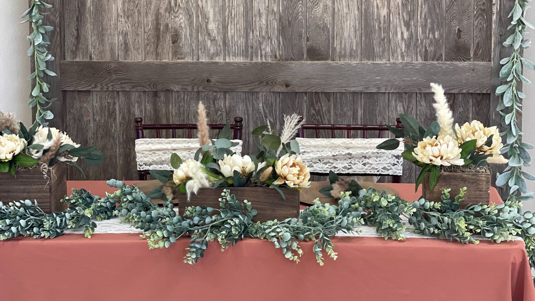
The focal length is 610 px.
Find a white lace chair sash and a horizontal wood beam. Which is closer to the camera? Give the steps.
White lace chair sash: at (164, 151), depth: about 258.2 cm
Horizontal wood beam: at (275, 76), depth: about 302.6 cm
Compare the depths: 258.2 < 302.6
Answer: white lace chair sash
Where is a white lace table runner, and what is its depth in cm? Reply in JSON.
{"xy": [126, 227], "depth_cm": 163.6}
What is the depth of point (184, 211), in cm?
158.5
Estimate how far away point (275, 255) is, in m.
1.531
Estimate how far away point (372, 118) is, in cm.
310.9
